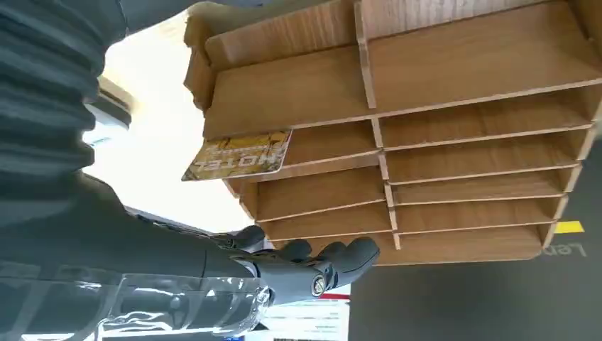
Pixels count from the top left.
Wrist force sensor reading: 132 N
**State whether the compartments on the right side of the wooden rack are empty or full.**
Empty

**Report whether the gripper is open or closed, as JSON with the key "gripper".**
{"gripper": "open"}

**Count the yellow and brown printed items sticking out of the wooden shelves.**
There is one yellow and brown printed item sticking out of the shelves.

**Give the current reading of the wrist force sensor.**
The wrist force sensor reads 132 N.

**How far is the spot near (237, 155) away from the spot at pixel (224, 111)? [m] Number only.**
0.037

